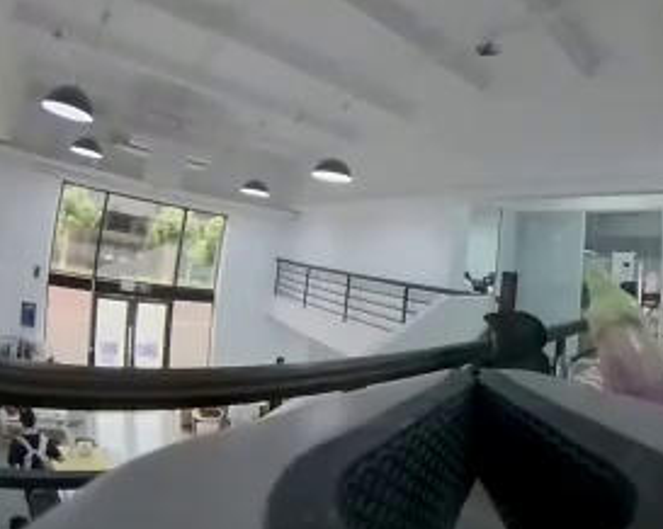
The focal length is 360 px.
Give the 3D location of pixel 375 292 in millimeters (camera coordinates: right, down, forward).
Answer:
(617, 413, 5448)

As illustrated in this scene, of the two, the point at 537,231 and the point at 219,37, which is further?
the point at 537,231

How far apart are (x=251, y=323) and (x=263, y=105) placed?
396.2cm

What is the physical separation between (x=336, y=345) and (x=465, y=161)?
353.5cm

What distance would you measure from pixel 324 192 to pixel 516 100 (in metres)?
3.92

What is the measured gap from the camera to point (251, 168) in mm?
6905

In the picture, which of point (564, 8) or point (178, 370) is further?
point (564, 8)

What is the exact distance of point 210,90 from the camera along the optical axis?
4765 mm

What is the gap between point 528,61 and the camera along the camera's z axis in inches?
116.38

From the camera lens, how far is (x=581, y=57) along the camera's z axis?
2417 mm

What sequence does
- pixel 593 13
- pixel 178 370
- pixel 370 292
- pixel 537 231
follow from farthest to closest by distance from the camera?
1. pixel 370 292
2. pixel 537 231
3. pixel 593 13
4. pixel 178 370

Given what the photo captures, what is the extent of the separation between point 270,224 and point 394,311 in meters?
3.25

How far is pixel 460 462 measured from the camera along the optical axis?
97 millimetres

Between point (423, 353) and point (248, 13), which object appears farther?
point (248, 13)

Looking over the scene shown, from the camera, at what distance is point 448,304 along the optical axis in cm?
314.7

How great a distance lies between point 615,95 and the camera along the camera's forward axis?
2428mm

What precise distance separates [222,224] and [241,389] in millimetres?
7019

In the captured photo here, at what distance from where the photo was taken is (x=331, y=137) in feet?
18.95

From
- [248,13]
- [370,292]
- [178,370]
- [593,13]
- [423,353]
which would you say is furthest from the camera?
[370,292]

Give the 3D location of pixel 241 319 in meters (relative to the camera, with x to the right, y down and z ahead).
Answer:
(-1.669, 1.016, 7.257)

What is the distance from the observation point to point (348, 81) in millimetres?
4241

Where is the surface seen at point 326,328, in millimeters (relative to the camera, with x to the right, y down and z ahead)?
(-94, 1039, 6222)

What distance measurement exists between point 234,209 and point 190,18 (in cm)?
406.2
